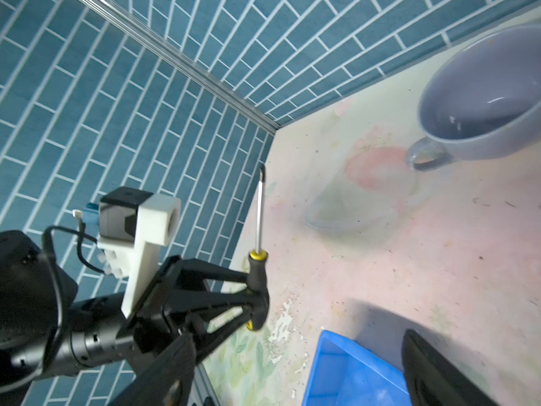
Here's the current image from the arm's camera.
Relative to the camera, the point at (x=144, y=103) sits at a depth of 66.4 centimeters.
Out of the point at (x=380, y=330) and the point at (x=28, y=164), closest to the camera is the point at (x=380, y=330).
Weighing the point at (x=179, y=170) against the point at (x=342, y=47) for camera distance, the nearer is the point at (x=342, y=47).
